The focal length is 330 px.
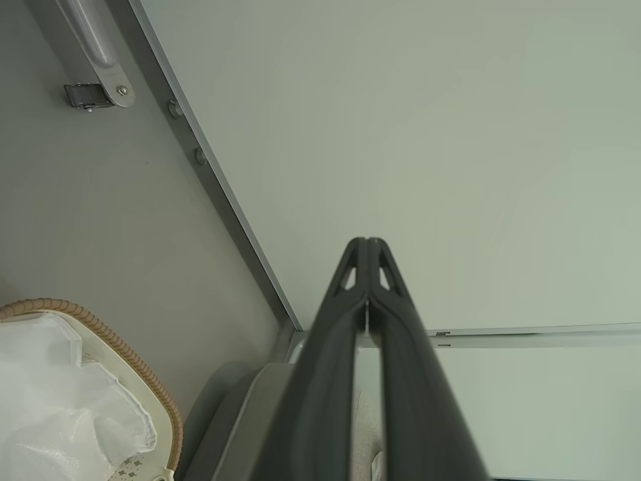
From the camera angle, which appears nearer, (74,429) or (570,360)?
(74,429)

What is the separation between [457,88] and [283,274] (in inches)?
21.95

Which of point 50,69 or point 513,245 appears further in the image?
point 513,245

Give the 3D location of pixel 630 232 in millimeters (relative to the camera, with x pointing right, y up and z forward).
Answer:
(575, 14, 528)

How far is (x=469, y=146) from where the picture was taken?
522mm

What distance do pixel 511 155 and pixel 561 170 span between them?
90 millimetres

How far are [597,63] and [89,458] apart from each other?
847mm

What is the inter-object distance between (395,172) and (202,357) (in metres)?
0.536

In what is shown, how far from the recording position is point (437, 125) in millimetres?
516

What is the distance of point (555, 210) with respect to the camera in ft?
1.803

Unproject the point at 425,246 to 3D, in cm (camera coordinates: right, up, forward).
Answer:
(22.4, -1.2, 67.0)

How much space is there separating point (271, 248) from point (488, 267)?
488mm

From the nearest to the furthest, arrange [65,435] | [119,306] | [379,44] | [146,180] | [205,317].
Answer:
[65,435] < [379,44] < [119,306] < [146,180] < [205,317]

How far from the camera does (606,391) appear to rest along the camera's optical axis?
2.629ft

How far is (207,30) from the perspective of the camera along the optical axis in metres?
0.518

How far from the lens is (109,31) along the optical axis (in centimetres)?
55.2

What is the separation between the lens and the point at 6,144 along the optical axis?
1.378ft

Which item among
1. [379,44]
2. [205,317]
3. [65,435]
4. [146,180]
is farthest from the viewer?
[205,317]

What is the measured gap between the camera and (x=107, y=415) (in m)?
0.430

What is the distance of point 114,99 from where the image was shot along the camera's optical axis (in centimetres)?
48.3

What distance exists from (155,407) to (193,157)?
1.601ft

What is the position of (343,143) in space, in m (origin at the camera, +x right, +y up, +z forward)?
(0.042, 0.174, 0.577)
